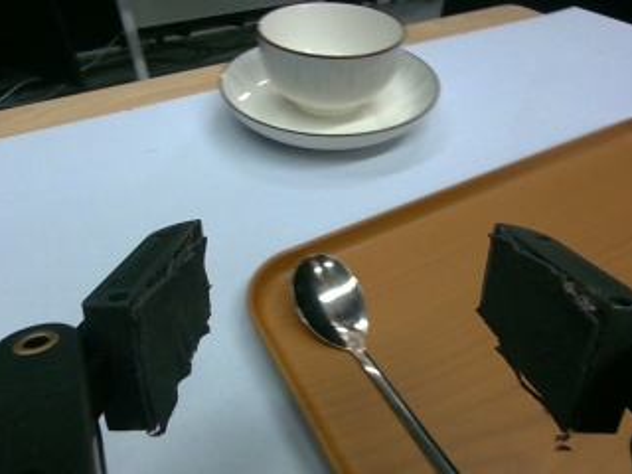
- The point at (548, 139): how much farther than the spoon located at (352, 334), in centimeters?
= 13.9
- The point at (631, 168): how much farther than the point at (583, 394), in centimeters?
= 25.2
- The point at (591, 91): how much farther than the point at (613, 374), in centimeters?
= 34.6
- The point at (480, 153): how much farther than the point at (524, 455), in centimeters?
= 16.1
